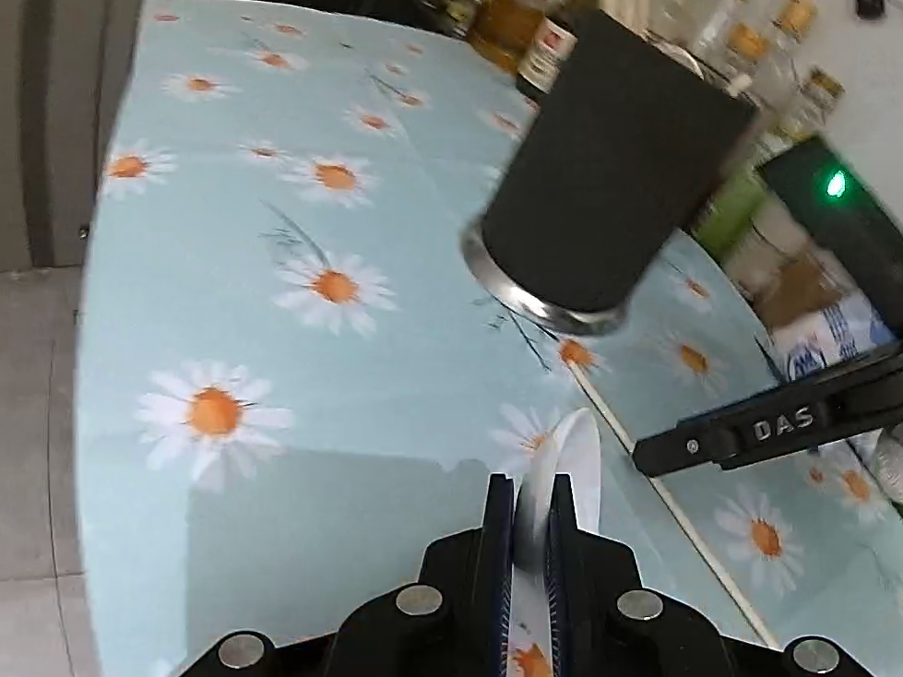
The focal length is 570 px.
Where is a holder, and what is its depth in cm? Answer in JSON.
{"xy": [612, 195], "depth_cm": 28.1}
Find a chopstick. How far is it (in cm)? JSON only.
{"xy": [679, 517], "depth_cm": 26.8}
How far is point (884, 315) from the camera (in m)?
0.16
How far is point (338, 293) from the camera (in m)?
0.27
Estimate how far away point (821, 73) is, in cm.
40.3
